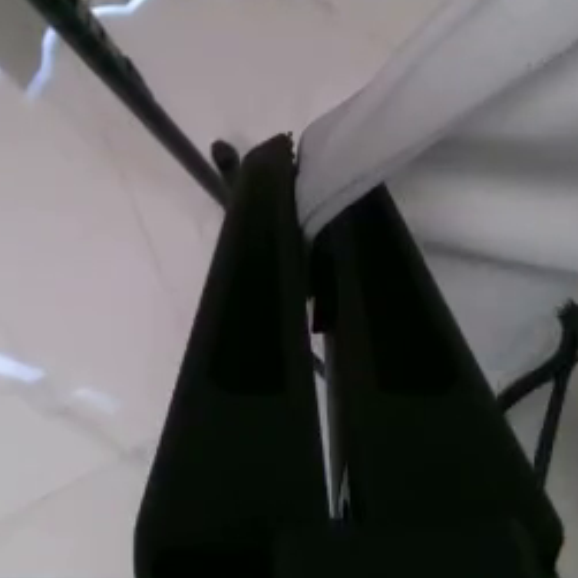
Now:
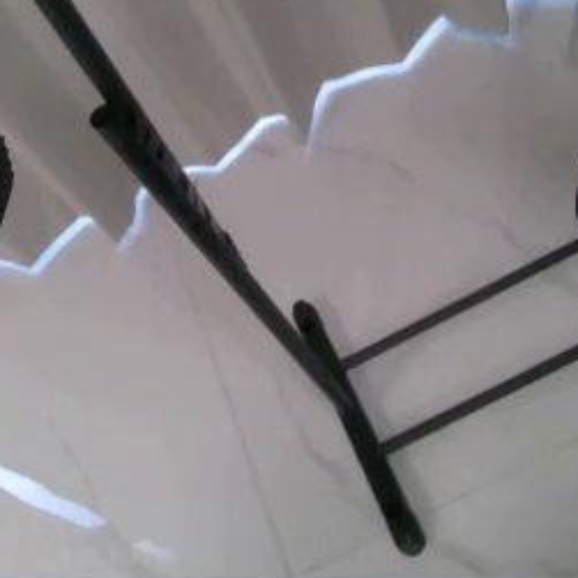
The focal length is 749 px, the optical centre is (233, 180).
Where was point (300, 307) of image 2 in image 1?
[218, 146]
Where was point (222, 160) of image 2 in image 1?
out of view
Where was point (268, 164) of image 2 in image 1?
[183, 2]
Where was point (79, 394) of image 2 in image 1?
out of view
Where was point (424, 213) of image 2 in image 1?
[346, 47]
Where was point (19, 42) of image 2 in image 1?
out of view
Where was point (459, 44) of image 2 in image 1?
out of view
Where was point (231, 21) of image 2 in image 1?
out of view
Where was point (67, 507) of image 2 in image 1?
out of view
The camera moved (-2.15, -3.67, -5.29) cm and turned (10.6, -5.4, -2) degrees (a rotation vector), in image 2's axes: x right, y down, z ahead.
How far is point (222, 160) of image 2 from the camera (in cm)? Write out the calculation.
Match in image 1: out of view, so can't triangulate
Depth ~ 146.6 cm
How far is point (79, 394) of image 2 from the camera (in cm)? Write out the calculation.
Match in image 1: out of view, so can't triangulate
Depth ~ 128.2 cm
